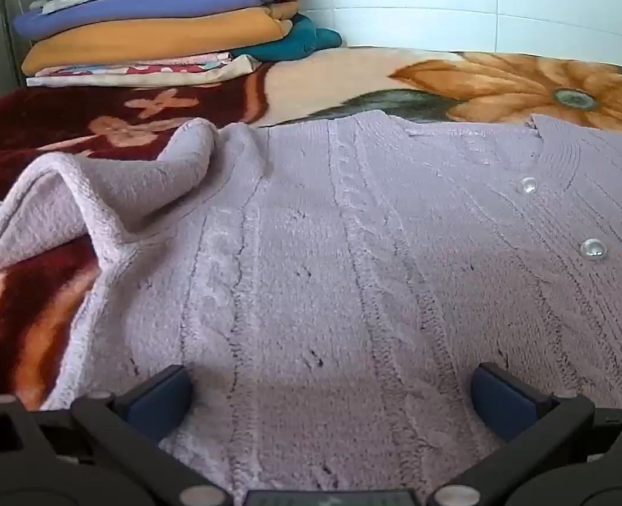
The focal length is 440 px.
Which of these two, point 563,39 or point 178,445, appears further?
point 563,39

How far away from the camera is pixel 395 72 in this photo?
1.887 feet

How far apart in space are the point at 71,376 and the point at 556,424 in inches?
5.74

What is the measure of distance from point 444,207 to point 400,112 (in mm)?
282

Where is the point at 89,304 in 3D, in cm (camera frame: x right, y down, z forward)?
(-9.2, 2.0, 16.2)

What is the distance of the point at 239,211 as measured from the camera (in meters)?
0.235

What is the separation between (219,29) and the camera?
1.805ft

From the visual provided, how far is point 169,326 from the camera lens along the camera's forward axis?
16.2 centimetres

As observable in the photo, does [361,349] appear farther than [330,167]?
No

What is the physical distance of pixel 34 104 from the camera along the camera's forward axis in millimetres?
497

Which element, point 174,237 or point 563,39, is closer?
point 174,237

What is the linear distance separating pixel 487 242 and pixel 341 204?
0.278 ft

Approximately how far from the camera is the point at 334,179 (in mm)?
275

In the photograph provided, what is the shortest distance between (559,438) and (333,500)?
4.4cm

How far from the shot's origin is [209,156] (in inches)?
11.26

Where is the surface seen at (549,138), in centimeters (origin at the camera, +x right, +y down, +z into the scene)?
(19.8, -9.8, 31.6)

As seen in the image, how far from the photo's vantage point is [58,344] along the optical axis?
0.160 metres

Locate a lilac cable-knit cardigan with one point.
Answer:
(383, 256)
